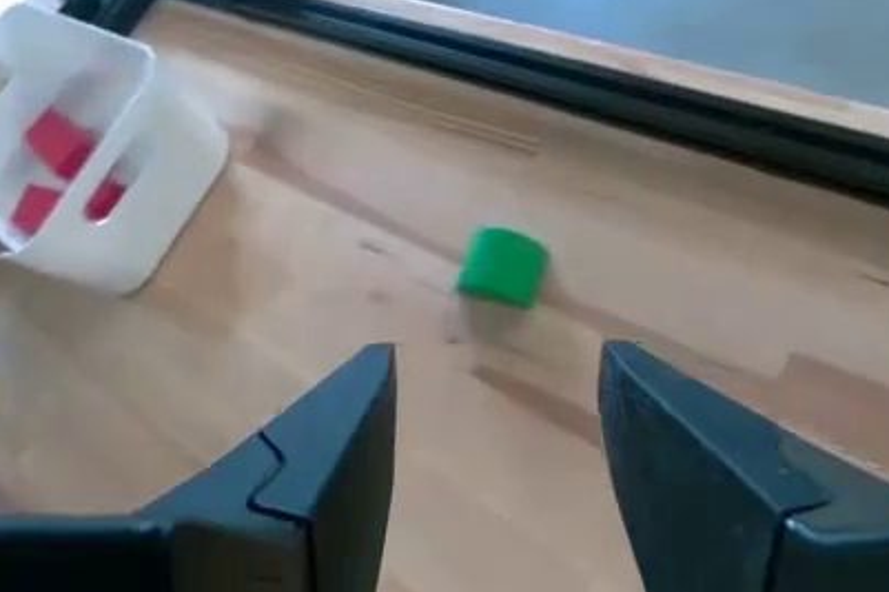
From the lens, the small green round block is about 0.33 m away.
